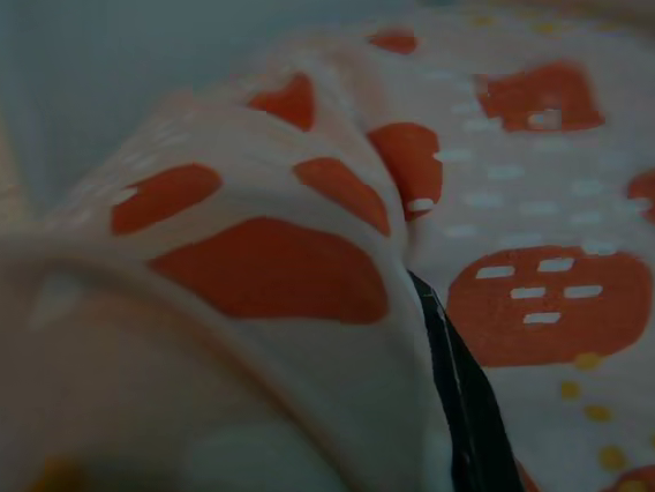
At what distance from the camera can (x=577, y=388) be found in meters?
0.094

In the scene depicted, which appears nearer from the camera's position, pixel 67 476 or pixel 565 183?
pixel 67 476

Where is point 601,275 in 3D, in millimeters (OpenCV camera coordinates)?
(61, 7, 103)

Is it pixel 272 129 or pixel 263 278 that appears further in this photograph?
pixel 272 129

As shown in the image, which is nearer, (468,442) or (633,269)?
(468,442)

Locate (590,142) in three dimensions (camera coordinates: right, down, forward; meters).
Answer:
(0.064, -0.025, 0.112)

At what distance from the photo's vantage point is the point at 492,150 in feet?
0.370

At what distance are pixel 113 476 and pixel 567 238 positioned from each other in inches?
3.89

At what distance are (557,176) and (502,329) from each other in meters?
0.039

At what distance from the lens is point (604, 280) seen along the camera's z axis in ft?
0.337

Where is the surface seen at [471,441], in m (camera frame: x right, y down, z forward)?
(0.020, 0.027, 0.065)

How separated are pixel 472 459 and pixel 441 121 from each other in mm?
79

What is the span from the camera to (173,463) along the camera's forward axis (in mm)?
63

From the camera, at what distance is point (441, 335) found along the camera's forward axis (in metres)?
0.074

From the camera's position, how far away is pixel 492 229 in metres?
0.109

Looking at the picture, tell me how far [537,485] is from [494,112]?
8.3cm

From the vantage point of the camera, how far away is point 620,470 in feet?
0.280

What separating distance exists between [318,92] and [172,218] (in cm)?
5.9

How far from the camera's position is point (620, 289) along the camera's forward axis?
0.333 ft

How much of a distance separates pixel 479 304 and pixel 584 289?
0.076ft

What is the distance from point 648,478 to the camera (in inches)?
3.32
